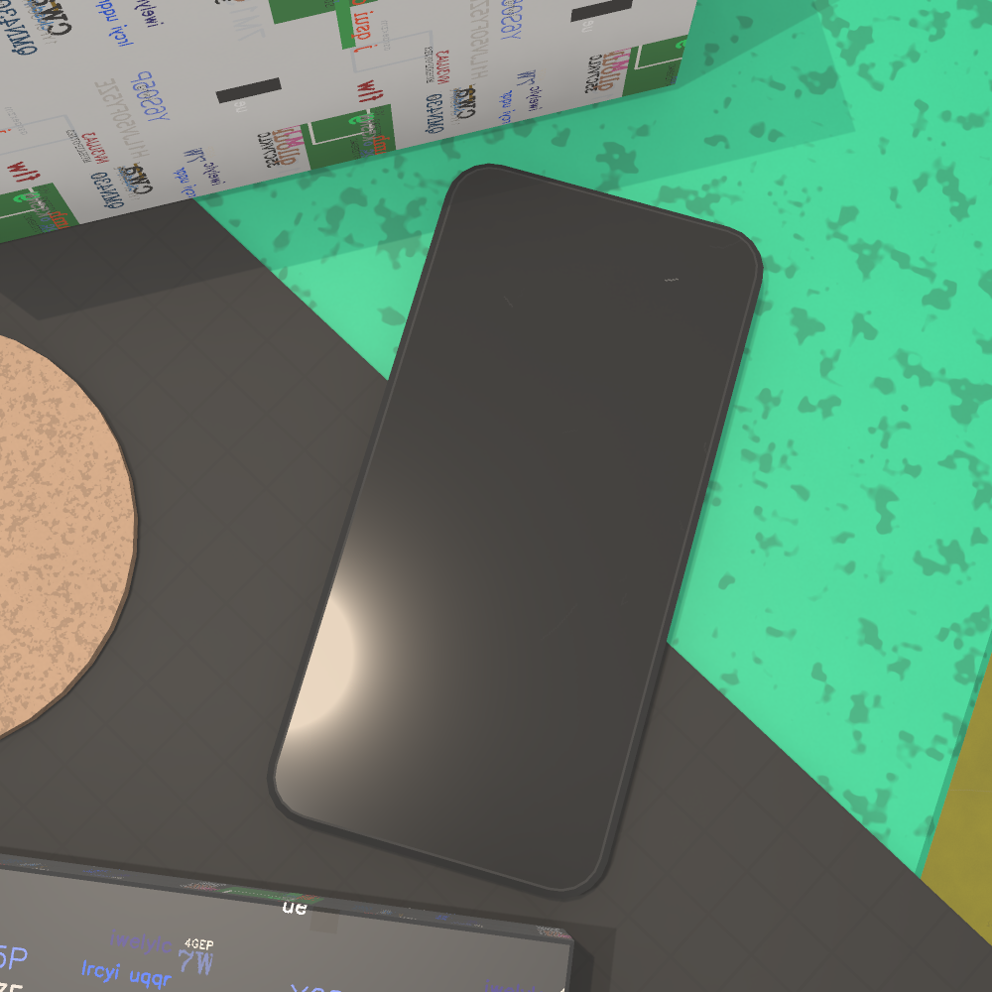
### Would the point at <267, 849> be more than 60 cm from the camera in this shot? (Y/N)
N

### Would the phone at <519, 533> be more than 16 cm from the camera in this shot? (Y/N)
Y

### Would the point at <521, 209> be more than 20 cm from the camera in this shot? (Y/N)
Y

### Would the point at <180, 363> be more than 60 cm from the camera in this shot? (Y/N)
N

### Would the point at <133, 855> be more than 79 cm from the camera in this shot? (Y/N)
N

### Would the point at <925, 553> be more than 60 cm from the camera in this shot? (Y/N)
N

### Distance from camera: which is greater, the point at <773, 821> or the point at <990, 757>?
The point at <990, 757>

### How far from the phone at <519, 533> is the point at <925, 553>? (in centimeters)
8.9 cm

